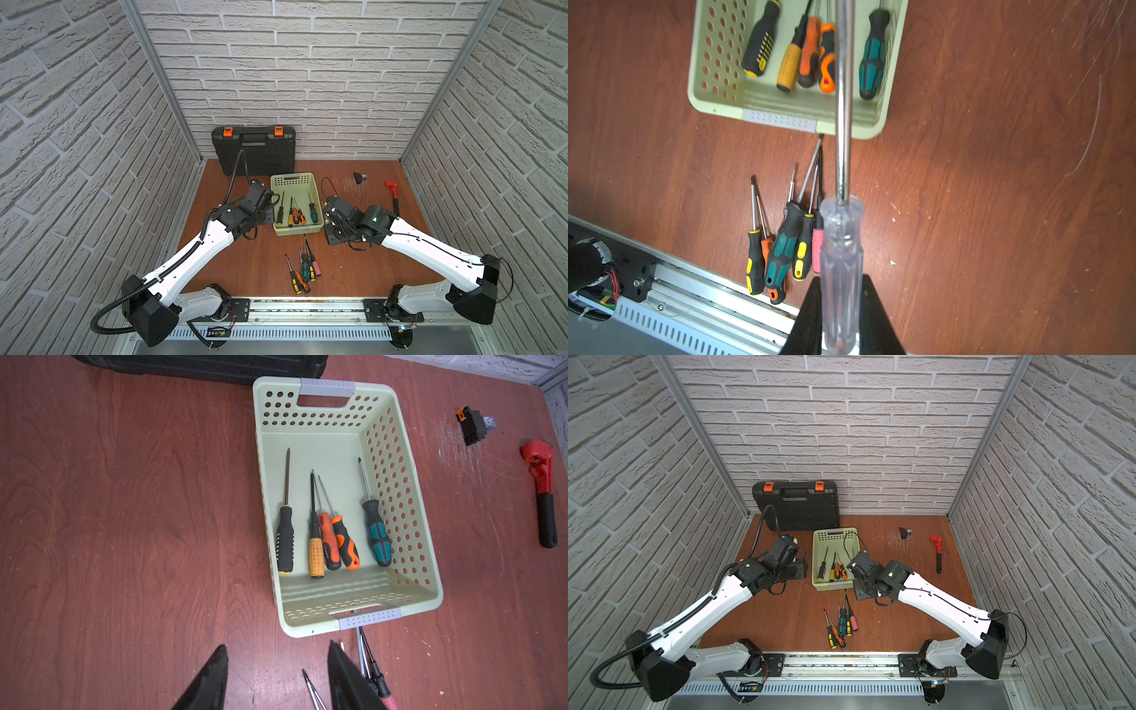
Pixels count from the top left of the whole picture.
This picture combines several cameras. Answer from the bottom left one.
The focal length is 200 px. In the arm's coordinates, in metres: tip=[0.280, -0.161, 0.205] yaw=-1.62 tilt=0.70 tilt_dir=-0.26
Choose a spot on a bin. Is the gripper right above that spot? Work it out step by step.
Bin: at (307, 420)
Where the gripper would land: (253, 607)
Gap right in the picture ~ 0.076 m
Gap up in the picture ~ 0.267 m
Picture right, in the arm's axes = (cos(yaw), sin(yaw)) = (cos(-1.62), sin(-1.62)) = (-0.049, -0.999)
Picture up, in the arm's axes = (-sin(yaw), cos(yaw)) = (0.999, -0.049)
Move = gap right * picture right + gap up * picture up = 0.076 * (-0.049, -0.999) + 0.267 * (0.999, -0.049) = (0.263, -0.089) m
Target = tip + move = (0.280, -0.161) + (0.263, -0.089) = (0.543, -0.250) m
Length of the move = sqrt(0.263**2 + (-0.089)**2) = 0.278 m
Lined up (within 0.02 m)? 0.278 >= 0.02, so no
